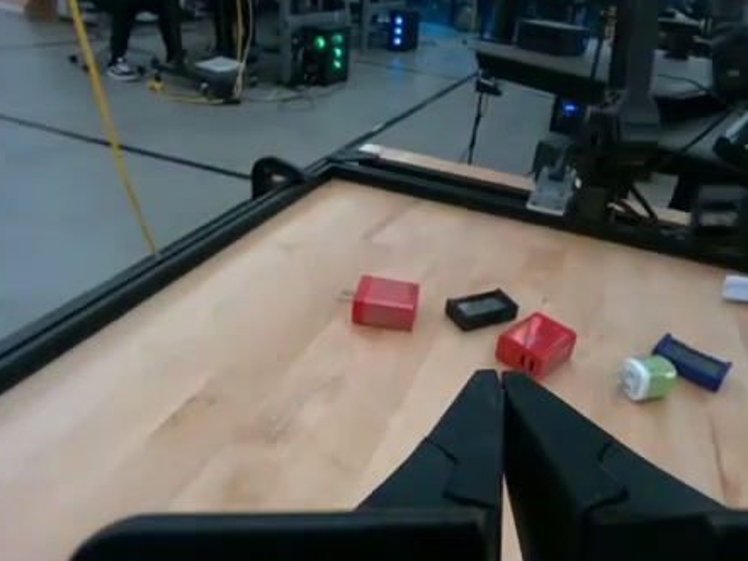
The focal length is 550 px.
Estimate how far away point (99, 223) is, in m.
2.317
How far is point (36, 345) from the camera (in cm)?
39.7
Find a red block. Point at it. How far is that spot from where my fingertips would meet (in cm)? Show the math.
Where the fingertips would meet: at (495, 389), depth ≈ 11.0 cm
Red block: at (536, 344), depth ≈ 46.1 cm
Ahead = object depth − fingertip depth = 46.1 − 11.0 = 35.1 cm
Right of the fingertips ≈ 6.6 cm
Down from the fingertips ≈ 2.4 cm
Distance = √(ahead² + right² + down²) = √(35.1² + 6.6² + 2.4²) = 35.8 cm
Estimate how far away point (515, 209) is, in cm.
74.2
